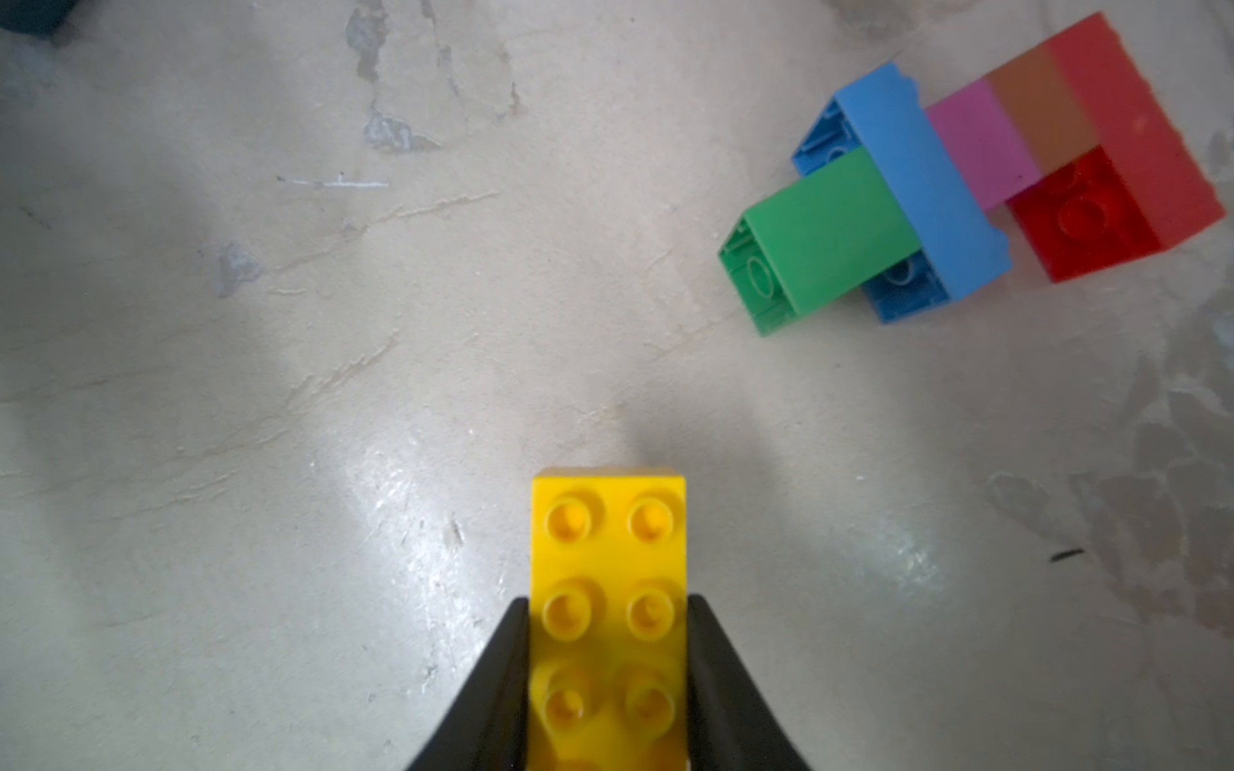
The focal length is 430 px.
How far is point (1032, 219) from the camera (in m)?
0.15
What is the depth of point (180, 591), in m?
0.15
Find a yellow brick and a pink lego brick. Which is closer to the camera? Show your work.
Yellow brick: at (606, 689), depth ~ 8.3 cm
Pink lego brick: at (979, 135), depth ~ 12.1 cm
Depths: 8.3 < 12.1
Answer: yellow brick
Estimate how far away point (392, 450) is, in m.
0.15
